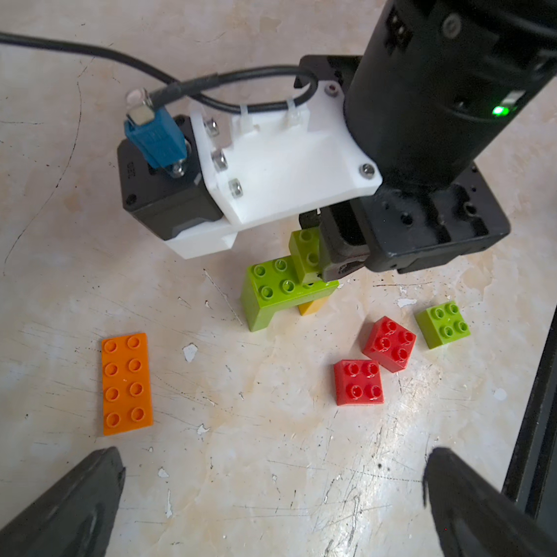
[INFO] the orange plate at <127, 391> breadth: 3 cm
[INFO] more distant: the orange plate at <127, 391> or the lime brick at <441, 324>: the lime brick
